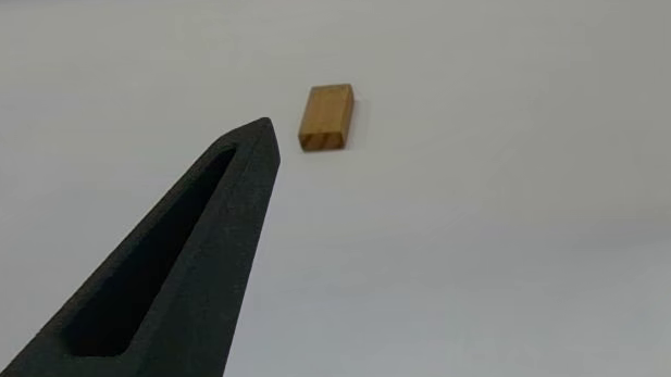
Question: Out of the spot at pixel 592,103 and the spot at pixel 136,284, which one is the farther away?
Answer: spot at pixel 592,103

Question: Determine the distance from the spot at pixel 94,57 to the spot at pixel 494,238. I need it in cm. Number only.
Answer: 41.7

Question: The spot at pixel 401,229 is how far from the camera in cm? Number only.
Answer: 39.2

Question: Quick one: depth of the spot at pixel 420,2 in cm? Number only.
Answer: 60.8

